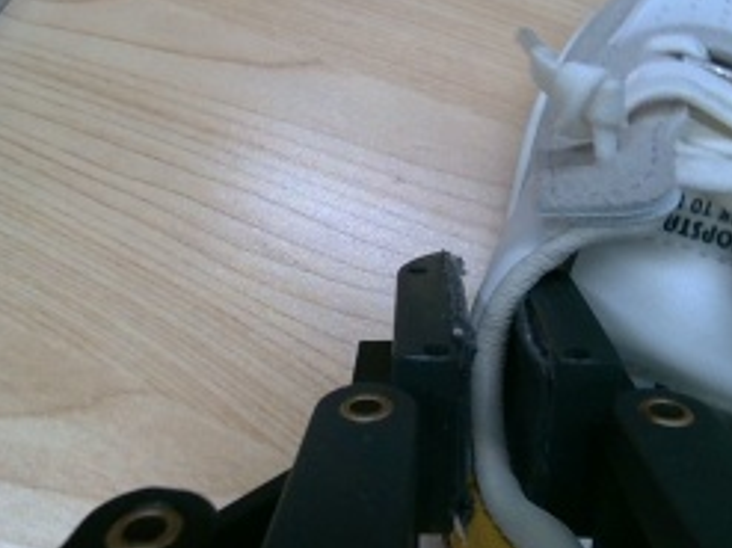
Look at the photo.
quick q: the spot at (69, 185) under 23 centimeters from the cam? yes
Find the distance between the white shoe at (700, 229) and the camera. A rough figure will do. 9 centimeters
